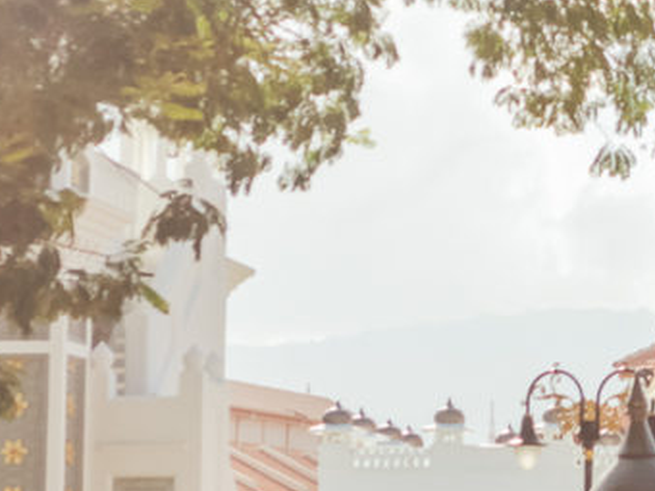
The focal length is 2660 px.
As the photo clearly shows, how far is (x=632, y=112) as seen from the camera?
52.5 feet

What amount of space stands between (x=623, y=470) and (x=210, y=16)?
3.53 m

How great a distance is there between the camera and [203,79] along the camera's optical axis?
1492 cm

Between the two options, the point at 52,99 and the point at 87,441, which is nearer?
the point at 52,99

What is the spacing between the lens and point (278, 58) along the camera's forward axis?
16763 mm

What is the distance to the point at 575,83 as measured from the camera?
15948 mm

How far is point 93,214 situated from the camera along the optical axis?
2964cm

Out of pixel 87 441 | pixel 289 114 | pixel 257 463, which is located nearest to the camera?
pixel 289 114

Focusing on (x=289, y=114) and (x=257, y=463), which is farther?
(x=257, y=463)

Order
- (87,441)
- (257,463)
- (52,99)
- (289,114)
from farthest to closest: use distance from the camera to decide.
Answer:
1. (257,463)
2. (87,441)
3. (289,114)
4. (52,99)

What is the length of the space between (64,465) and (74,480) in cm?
46

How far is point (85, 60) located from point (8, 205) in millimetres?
1170

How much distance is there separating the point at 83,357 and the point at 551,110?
1268 cm

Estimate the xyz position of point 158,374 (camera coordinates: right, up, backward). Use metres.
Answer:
(-1.92, -1.48, -30.70)

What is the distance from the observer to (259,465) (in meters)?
77.5

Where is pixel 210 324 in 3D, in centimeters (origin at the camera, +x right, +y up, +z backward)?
(-137, -93, -3164)

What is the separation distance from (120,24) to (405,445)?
29266 millimetres

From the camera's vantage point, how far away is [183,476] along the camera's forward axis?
28.2 m

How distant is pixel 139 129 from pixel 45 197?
14.2 meters

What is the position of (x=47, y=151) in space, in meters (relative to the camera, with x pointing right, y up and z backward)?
(-1.46, 0.49, -14.08)

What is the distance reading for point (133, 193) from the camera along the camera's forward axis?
103ft

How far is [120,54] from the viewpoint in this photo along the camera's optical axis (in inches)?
545
